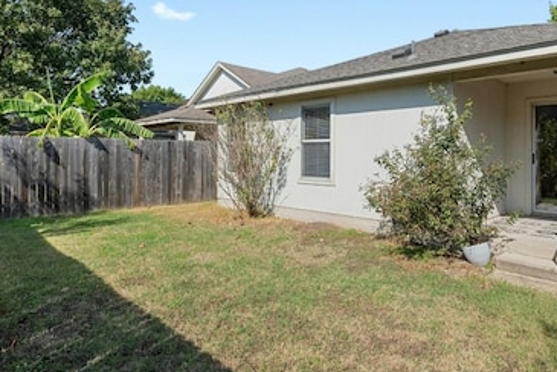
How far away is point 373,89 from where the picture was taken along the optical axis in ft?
26.1

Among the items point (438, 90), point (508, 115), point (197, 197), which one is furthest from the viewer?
point (197, 197)

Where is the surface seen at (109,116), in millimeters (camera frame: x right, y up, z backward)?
(-5275, 2287, -14308)

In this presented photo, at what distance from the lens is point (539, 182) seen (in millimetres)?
7578

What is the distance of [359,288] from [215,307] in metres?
1.63

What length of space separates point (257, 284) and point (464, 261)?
2.91m

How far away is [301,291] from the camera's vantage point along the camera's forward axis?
16.4ft

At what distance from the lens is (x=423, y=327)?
3902mm

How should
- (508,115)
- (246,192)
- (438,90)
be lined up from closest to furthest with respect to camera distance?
(438,90) → (508,115) → (246,192)

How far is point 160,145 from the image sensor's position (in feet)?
43.3

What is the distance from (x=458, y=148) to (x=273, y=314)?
346 centimetres

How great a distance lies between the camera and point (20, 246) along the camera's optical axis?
25.5ft

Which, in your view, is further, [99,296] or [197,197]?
[197,197]

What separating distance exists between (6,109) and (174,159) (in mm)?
4454

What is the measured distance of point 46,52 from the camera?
58.1 ft

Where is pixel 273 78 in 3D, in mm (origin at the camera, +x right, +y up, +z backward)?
(-122, 5815, -22398)

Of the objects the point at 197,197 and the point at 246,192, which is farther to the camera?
the point at 197,197

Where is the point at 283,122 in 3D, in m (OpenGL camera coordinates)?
(0.17, 1.54, -10.08)

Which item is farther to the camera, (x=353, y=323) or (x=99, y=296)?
(x=99, y=296)

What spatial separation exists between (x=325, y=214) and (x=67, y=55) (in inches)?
582

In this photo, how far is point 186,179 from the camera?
13703 millimetres

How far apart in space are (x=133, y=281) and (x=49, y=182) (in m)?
7.01

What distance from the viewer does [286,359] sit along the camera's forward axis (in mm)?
3498
